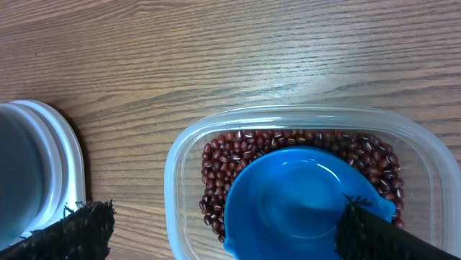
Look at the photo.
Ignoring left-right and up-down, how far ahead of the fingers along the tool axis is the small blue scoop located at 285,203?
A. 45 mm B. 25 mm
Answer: A
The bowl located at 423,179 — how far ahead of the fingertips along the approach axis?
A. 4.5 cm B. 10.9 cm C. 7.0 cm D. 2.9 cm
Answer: C
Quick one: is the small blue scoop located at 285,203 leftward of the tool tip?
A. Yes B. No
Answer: B
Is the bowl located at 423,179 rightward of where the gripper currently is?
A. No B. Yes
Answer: B
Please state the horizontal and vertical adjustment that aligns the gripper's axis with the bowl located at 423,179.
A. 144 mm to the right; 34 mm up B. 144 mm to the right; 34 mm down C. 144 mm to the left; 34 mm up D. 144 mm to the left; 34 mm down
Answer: B
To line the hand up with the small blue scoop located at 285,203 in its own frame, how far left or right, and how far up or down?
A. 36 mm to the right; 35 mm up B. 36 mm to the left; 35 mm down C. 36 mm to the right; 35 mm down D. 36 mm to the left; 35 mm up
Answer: C
